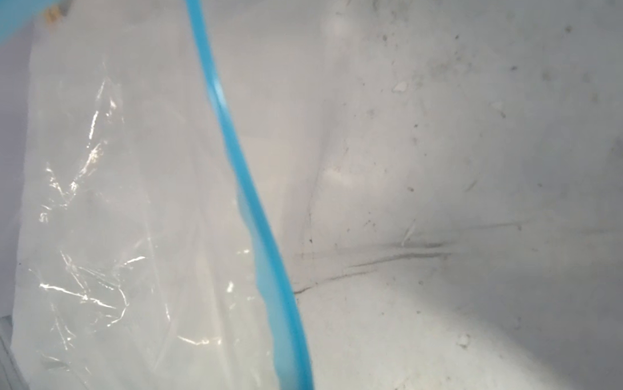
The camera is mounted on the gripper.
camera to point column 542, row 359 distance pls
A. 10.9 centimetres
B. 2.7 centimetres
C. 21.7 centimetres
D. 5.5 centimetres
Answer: A. 10.9 centimetres
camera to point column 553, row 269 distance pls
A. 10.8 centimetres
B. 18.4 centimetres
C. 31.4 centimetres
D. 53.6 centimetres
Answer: A. 10.8 centimetres
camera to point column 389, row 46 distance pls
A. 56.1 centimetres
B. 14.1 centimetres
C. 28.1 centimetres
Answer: B. 14.1 centimetres
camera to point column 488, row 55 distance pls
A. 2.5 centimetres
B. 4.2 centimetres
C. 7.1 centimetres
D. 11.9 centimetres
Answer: D. 11.9 centimetres
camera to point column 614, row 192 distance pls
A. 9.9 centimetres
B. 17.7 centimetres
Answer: A. 9.9 centimetres
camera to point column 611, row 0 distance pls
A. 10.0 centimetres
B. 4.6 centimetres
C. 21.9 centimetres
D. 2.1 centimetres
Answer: A. 10.0 centimetres
